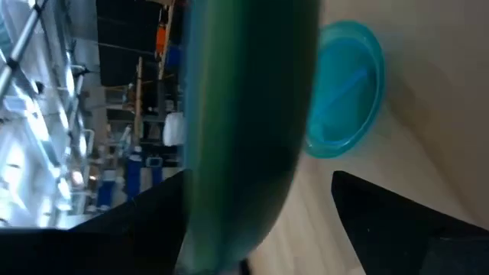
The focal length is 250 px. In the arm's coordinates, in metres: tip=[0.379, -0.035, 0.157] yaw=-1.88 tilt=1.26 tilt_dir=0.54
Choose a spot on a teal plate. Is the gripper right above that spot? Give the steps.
Teal plate: pixel (345, 91)
Where the gripper would land: (474, 196)
Offset right in the image ≈ -0.082 m
Offset up in the image ≈ 0.122 m
Image right, in the arm's axes = (cos(yaw), sin(yaw)) = (cos(-1.88), sin(-1.88)) = (-0.304, -0.953)
Image up, in the arm's axes = (-sin(yaw), cos(yaw)) = (0.953, -0.304)
Move = offset right × image right + offset up × image up = -0.082 × (-0.304, -0.953) + 0.122 × (0.953, -0.304) = (0.141, 0.041) m
New position = tip + move = (0.379, -0.035) + (0.141, 0.041) = (0.520, 0.006) m
Length of the move = √(0.141² + 0.041²) = 0.147 m
Lined up (within 0.02 m)? 0.147 ≥ 0.02, so no
